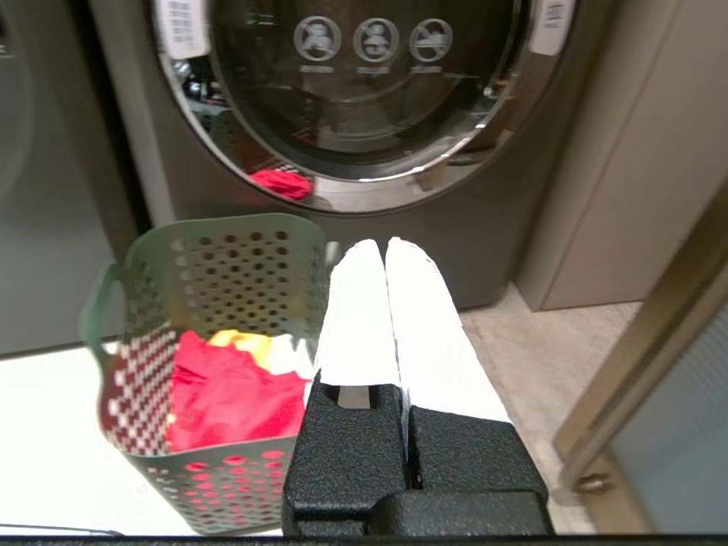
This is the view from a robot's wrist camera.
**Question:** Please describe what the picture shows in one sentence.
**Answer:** A gripper with white-tipped fingers is positioned in front of a dark front-loading laundry machine, beside a green perforated basket containing red, yellow and white fabric items.

**Question:** how far apart the surface at (604, 472) and the basket @ (212, 364)
Reply in plain English.
**Answer:** In the real scene, the surface at (604, 472) and the basket @ (212, 364) are separated by 0.599 metres, point to point.

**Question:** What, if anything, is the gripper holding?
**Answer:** Nothing.

**Question:** Where along the depth axis is the basket @ (212, 364), counting from the camera? Reply in plain English.
**Answer:** In camera coordinates, the basket @ (212, 364) has a depth of 0.762 metres.

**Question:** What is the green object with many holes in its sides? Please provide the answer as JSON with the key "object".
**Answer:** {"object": "laundry basket"}

